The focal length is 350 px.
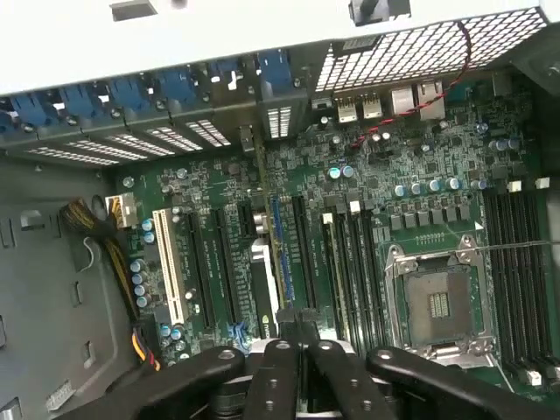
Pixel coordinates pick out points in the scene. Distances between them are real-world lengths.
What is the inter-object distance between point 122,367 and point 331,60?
0.24 m

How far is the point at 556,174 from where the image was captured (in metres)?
0.25

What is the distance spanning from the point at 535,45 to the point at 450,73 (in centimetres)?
4.6

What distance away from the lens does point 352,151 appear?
259 millimetres

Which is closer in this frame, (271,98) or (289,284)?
(271,98)

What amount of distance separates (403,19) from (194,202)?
0.19 metres

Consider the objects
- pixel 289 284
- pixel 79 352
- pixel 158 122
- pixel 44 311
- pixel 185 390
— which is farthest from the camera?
pixel 289 284

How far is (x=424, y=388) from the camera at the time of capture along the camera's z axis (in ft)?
0.29

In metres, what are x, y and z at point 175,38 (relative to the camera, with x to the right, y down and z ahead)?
(-0.033, -0.057, 0.110)

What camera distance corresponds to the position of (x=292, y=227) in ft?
0.86

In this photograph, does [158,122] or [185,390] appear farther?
[158,122]

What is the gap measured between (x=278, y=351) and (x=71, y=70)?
0.367 feet

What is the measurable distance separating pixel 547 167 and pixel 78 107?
1.000ft

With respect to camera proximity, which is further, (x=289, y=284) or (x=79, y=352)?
(x=289, y=284)

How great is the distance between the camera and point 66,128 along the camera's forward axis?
0.503 feet

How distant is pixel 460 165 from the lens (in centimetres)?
25.9

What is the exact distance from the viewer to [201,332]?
26.7 cm

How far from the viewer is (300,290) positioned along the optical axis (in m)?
0.26

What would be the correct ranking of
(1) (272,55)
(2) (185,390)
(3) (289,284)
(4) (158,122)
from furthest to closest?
(3) (289,284), (4) (158,122), (1) (272,55), (2) (185,390)

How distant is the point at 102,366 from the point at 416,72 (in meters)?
0.27

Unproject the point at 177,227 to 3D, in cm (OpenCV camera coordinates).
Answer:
(-7.8, 1.0, 26.2)

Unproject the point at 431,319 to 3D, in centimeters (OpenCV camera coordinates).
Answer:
(11.7, 8.1, 26.3)

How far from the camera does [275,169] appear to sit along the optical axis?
0.858 feet
